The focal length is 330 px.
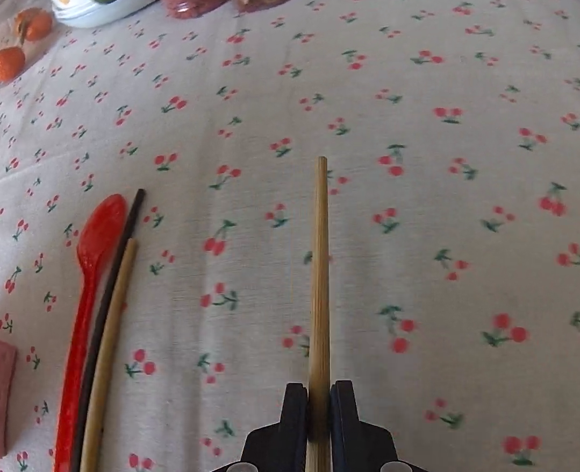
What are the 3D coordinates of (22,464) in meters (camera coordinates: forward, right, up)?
(0.151, -0.148, -0.115)

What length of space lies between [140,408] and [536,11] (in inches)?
13.21

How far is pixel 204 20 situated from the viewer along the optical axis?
273 mm

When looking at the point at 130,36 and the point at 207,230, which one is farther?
the point at 130,36

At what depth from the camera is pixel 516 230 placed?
0.479ft

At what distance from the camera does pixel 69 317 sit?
0.183m

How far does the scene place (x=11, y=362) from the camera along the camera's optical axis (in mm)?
178

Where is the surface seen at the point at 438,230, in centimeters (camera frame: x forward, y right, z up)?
(15.5, 6.0, 0.3)

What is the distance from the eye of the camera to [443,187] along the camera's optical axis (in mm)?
163

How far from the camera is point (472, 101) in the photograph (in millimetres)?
181

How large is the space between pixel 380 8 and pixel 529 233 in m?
0.181

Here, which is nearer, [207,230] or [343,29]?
[207,230]

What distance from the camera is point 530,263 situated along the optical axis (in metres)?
0.138

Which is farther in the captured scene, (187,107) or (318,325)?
(187,107)

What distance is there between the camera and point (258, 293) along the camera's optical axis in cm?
16.2

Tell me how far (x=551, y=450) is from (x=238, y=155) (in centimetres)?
19.1

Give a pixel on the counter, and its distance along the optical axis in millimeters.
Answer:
[479,166], 164 millimeters

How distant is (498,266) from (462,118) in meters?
0.080
